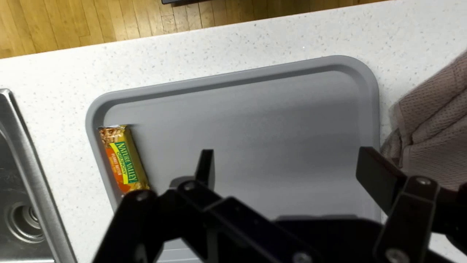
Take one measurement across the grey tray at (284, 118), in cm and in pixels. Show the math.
Real span ≈ 41.4 cm
Edge pixels: (90, 142), (379, 138)
Span in pixels = sqrt((379 - 90)^2 + (142 - 138)^2) = 289 px
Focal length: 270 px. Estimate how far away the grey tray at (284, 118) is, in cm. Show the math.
Depth = focal length * real span / span in pixels = 270 * 41.4 / 289 = 38.7 cm
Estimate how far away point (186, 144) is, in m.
0.40
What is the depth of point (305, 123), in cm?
37.8
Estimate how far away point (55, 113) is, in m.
0.41
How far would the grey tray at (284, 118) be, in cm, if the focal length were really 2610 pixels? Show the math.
Depth = focal length * real span / span in pixels = 2610 * 41.4 / 289 = 373.9 cm
